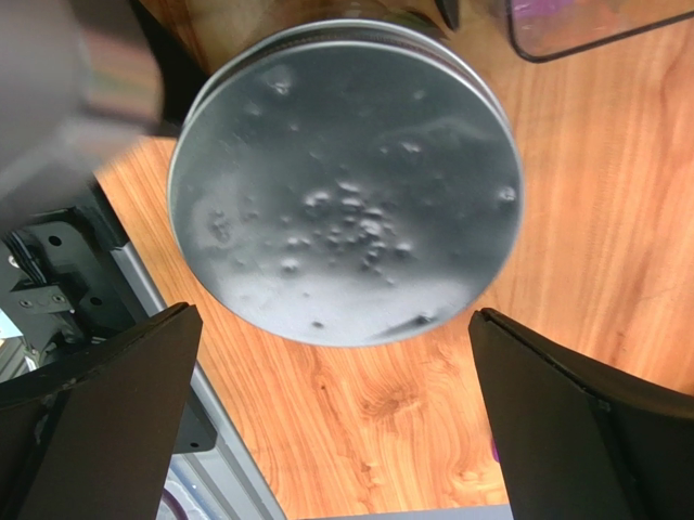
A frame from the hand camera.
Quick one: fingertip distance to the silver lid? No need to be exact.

The gap is 59 mm.

